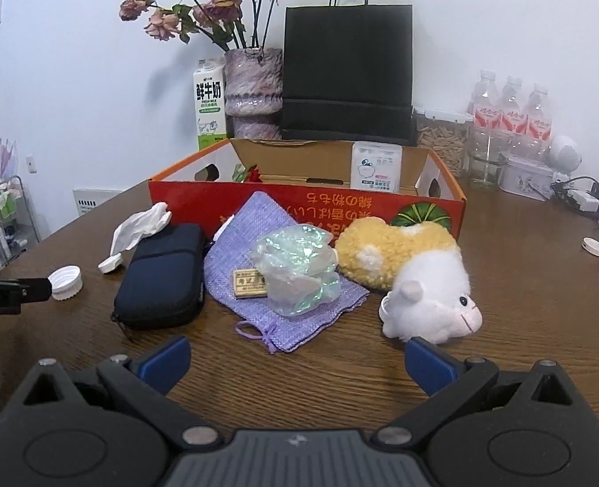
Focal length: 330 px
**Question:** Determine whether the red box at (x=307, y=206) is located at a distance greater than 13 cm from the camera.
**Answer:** Yes

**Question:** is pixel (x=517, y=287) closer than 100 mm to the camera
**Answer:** No

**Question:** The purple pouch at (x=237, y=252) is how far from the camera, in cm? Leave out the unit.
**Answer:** 28.9

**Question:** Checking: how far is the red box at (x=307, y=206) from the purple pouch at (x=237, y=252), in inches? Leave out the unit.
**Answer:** 3.1

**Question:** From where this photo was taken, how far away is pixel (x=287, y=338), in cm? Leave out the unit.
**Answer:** 22.2

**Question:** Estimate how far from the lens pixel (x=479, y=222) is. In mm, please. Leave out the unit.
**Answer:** 409

